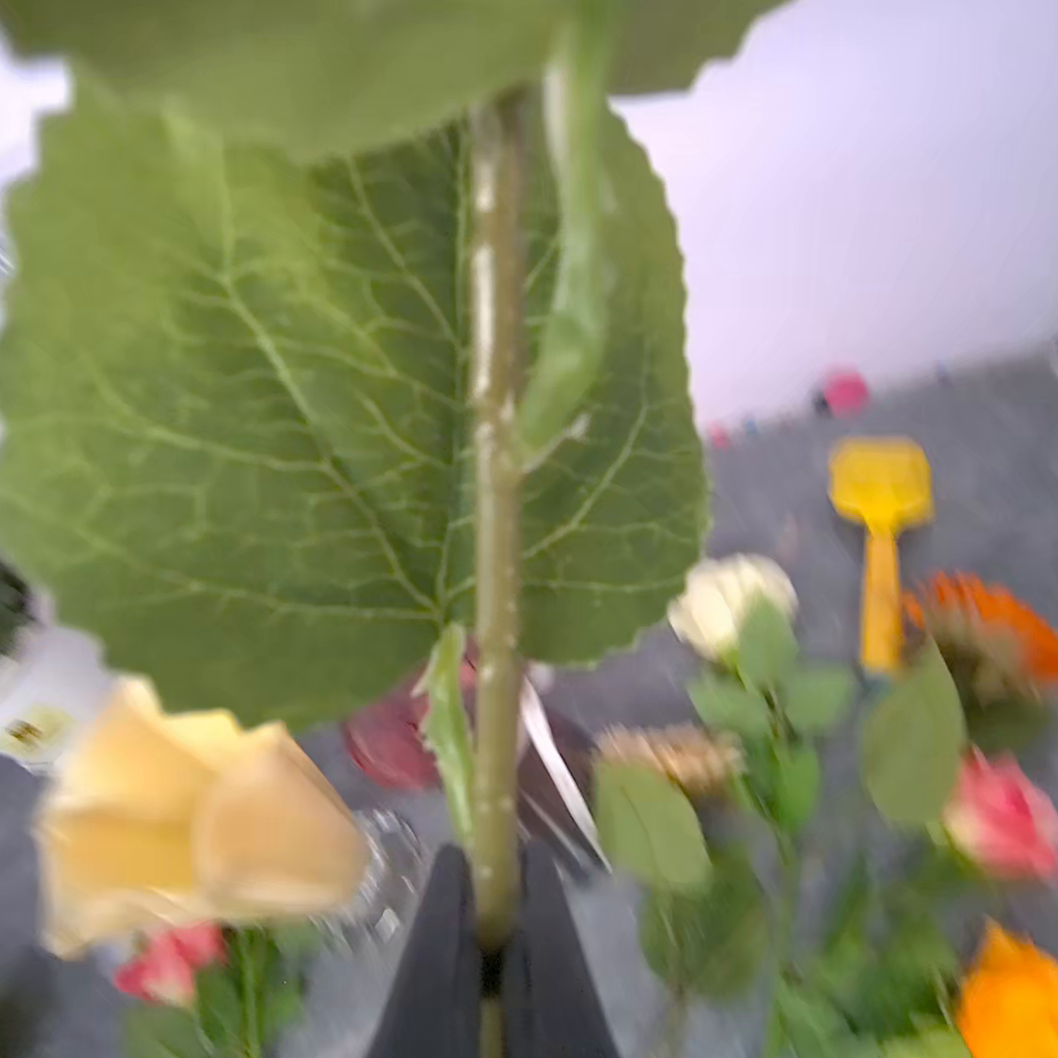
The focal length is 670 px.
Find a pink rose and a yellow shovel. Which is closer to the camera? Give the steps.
Pink rose: at (1003, 823), depth ≈ 35.0 cm
Yellow shovel: at (884, 483), depth ≈ 51.7 cm
Compare the depths: 35.0 < 51.7
Closer to the camera: pink rose
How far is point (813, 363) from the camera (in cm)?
56.1
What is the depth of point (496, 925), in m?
0.076
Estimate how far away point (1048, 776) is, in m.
0.394
